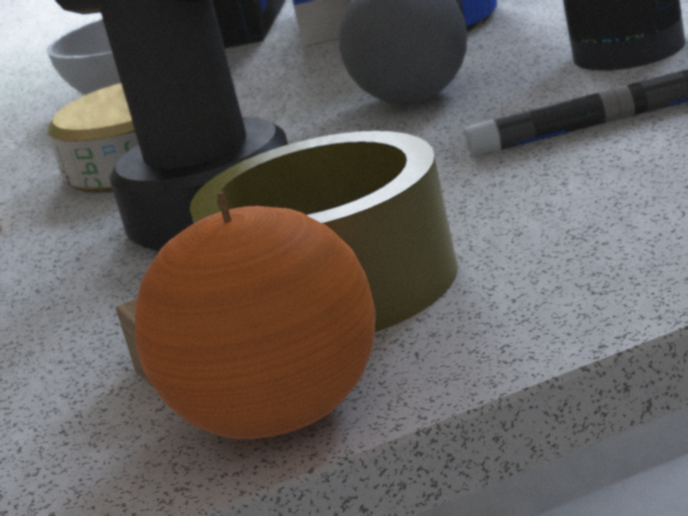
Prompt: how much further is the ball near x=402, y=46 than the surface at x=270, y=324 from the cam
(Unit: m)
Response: approximately 0.298 m

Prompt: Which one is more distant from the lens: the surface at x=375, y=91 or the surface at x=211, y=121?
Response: the surface at x=375, y=91

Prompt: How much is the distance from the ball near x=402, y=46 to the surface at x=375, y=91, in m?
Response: approximately 0.032 m

